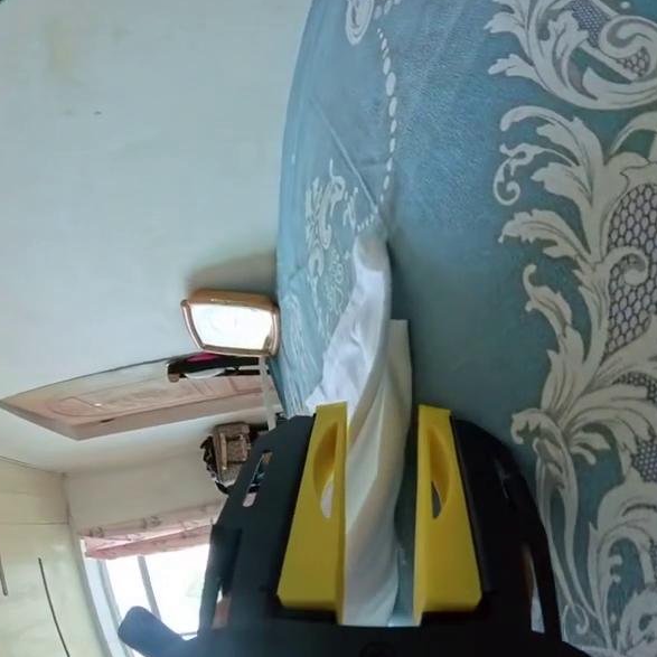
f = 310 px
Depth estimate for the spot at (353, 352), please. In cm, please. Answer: 46.7 cm.
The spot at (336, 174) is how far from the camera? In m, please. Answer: 0.549 m.
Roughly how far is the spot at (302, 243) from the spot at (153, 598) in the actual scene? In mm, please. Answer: 5872 mm.
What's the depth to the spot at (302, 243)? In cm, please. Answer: 89.9 cm.
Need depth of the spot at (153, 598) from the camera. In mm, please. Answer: 3477 mm.
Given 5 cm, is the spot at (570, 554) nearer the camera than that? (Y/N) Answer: N.
